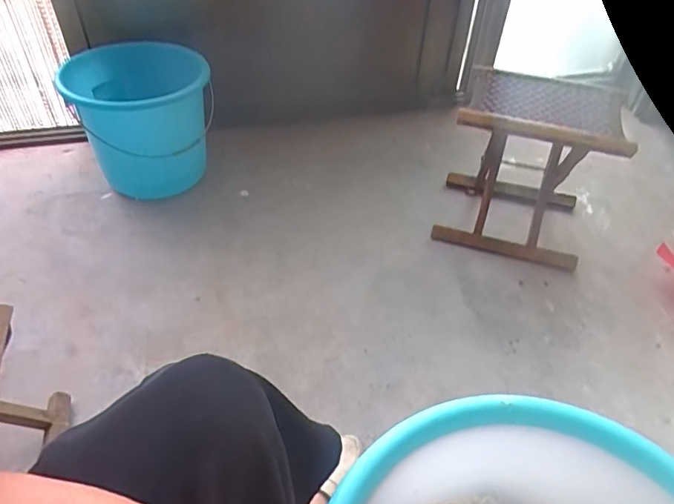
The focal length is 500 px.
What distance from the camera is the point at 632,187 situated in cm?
149.2

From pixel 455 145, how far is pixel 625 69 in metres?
1.089

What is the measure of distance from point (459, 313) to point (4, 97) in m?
1.301

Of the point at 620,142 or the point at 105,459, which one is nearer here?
the point at 105,459

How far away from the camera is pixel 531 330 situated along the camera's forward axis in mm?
1035

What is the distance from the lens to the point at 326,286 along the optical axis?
109.4 centimetres

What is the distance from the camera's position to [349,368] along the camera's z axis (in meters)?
0.941

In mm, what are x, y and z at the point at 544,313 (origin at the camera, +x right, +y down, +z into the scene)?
(442, 130, 1075)

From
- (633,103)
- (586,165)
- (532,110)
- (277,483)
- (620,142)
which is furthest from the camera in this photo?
(633,103)

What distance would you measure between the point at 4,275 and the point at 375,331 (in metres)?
0.761

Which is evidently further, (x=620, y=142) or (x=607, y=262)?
(x=607, y=262)

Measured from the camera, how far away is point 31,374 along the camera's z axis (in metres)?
0.895

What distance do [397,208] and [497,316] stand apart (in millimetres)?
378

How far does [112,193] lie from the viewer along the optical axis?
1261 mm

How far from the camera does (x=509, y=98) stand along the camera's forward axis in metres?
1.120

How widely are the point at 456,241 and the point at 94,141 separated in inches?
35.08

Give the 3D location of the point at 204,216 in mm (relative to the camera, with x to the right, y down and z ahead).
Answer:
(-318, -85, 1211)

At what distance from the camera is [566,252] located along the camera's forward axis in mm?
1201

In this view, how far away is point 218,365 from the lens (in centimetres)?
35.5

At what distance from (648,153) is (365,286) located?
1.202 m

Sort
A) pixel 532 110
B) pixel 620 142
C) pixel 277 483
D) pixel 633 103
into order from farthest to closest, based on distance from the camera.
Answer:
1. pixel 633 103
2. pixel 532 110
3. pixel 620 142
4. pixel 277 483

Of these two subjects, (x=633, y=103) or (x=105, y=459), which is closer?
(x=105, y=459)

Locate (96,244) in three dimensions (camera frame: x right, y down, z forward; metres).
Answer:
(-0.537, -0.017, 1.126)
